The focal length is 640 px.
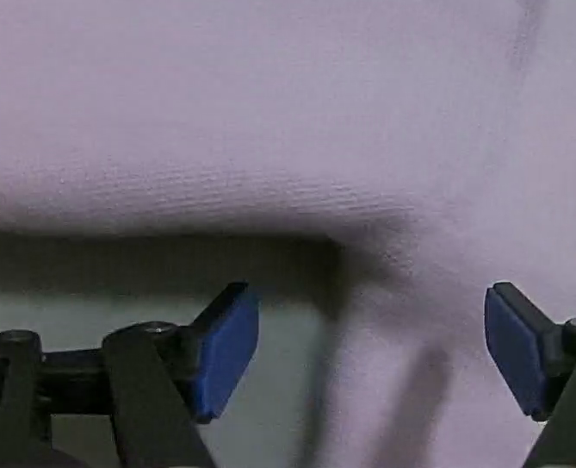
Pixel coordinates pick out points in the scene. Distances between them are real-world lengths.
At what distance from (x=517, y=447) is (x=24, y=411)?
0.467ft

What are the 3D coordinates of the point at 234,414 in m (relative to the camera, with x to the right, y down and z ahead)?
(-0.014, 0.045, 0.154)

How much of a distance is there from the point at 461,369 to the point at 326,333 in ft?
0.130

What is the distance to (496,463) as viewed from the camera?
16.7cm

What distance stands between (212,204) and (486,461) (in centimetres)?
10.2

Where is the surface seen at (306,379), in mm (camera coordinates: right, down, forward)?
(4, 39, 168)

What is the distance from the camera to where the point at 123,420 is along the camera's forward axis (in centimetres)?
7.9

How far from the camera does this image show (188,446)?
7.3cm

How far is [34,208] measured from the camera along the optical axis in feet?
0.427

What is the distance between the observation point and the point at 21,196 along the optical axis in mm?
128

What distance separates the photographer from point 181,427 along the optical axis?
7.7cm

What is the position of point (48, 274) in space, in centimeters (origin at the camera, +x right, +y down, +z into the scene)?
(-5.8, 1.1, 14.9)

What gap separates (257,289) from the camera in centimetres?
17.1

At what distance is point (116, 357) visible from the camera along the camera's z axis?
0.095 meters

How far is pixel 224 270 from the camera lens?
0.555 feet

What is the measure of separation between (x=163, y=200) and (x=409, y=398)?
0.273 feet
